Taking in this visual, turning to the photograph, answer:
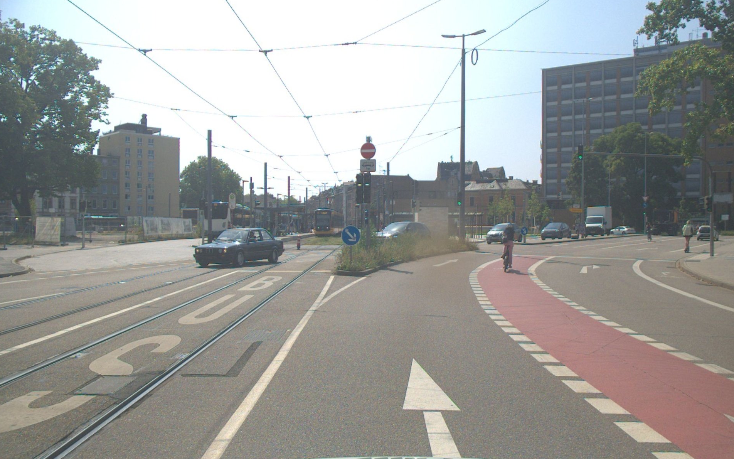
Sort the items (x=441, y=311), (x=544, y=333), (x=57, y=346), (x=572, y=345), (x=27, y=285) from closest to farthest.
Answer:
(x=57, y=346) → (x=572, y=345) → (x=544, y=333) → (x=441, y=311) → (x=27, y=285)

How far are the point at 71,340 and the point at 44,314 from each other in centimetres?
269

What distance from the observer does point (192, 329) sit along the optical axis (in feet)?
28.3

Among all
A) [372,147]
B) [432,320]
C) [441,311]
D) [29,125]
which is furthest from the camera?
[29,125]

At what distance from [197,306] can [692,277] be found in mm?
16705

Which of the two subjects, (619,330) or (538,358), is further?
(619,330)

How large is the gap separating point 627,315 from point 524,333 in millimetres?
3274

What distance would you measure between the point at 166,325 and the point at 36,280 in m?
9.89

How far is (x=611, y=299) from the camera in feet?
43.5

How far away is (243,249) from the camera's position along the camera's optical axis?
22761 millimetres

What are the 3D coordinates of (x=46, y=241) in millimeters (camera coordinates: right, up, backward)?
(-23298, -845, -45356)

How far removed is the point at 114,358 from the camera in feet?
22.3

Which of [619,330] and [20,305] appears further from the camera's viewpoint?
[20,305]

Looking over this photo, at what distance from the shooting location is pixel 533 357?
7.13 metres

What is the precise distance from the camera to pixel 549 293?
14589 millimetres

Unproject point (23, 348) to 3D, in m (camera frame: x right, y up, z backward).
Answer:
(-4.05, -1.33, -7.37)

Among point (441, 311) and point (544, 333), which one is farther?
point (441, 311)

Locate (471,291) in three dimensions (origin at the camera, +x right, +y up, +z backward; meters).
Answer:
(2.46, -1.40, -14.66)

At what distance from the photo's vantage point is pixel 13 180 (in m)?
58.6

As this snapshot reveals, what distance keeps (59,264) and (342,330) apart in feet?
69.0

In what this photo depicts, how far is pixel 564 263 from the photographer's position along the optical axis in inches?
1015

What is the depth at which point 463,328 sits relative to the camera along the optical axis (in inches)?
365

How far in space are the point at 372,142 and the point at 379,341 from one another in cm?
1614
